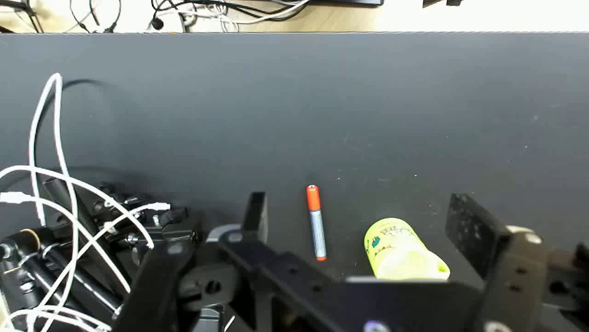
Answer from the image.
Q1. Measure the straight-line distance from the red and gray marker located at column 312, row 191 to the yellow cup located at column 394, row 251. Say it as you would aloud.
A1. Fifteen centimetres

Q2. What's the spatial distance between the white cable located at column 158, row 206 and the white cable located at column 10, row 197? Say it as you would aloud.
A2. Twenty-one centimetres

